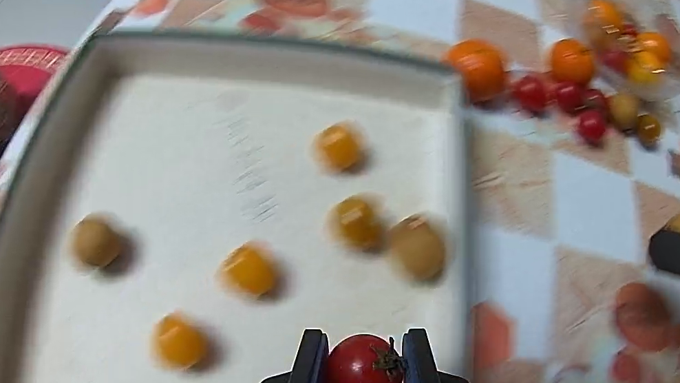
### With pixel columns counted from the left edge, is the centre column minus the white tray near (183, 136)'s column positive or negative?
Positive.

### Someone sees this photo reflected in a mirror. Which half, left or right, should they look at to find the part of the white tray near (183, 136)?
Right.

